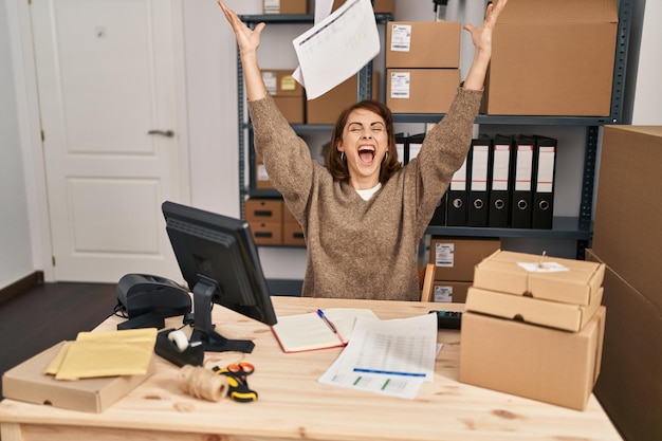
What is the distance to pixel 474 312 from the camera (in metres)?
1.19

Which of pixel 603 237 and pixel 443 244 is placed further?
pixel 443 244

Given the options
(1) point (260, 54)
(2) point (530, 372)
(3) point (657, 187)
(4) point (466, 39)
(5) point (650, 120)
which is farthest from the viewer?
(1) point (260, 54)

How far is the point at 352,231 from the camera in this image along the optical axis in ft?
6.04

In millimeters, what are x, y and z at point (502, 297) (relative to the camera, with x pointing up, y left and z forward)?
(-148, -330, 1146)

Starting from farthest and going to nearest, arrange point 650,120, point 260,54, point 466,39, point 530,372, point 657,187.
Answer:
point 260,54 → point 466,39 → point 650,120 → point 657,187 → point 530,372

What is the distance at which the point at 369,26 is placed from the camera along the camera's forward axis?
185 cm

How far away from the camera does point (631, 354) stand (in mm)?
1635

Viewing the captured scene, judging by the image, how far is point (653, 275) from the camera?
59.0 inches

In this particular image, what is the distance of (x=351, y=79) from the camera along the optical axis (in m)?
3.18

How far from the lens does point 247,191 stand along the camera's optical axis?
11.5 feet

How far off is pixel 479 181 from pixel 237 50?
172cm

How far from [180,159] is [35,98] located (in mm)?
1043

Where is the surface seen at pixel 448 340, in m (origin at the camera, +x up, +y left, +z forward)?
(-0.29, -0.28, 1.43)

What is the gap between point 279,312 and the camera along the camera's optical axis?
1.60m

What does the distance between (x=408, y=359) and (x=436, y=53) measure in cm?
161

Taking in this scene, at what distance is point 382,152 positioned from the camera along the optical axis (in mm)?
1924

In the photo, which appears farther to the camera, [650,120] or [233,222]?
[650,120]

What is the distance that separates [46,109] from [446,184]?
314 cm

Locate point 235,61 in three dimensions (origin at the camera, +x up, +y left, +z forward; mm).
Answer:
(993, 599, 3744)

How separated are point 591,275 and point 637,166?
607 millimetres

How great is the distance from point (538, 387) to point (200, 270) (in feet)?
2.49

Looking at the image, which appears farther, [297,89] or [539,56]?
[297,89]
